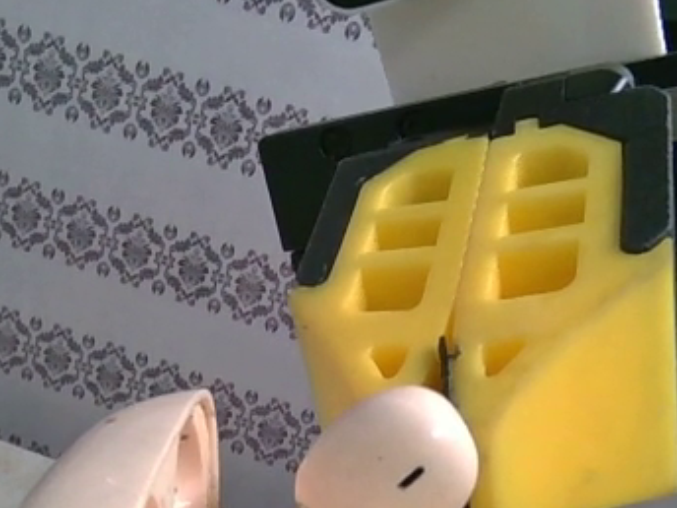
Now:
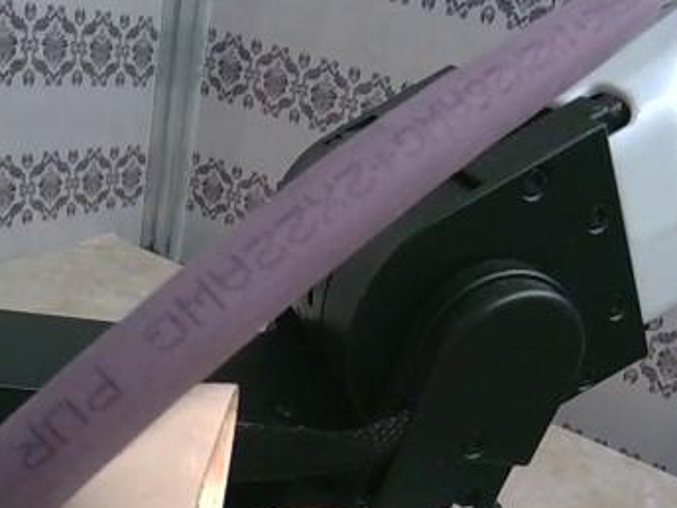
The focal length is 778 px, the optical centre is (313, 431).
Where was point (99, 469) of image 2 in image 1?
moved
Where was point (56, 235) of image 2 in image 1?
out of view
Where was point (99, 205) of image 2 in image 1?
out of view
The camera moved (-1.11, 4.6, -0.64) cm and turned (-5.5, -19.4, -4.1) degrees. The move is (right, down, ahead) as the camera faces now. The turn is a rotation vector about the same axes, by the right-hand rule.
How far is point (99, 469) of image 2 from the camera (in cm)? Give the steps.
Match in image 1: it moved, so can't triangulate
Estimated depth ≈ 6.8 cm
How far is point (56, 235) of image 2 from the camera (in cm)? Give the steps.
Match in image 1: out of view, so can't triangulate
Estimated depth ≈ 82.6 cm
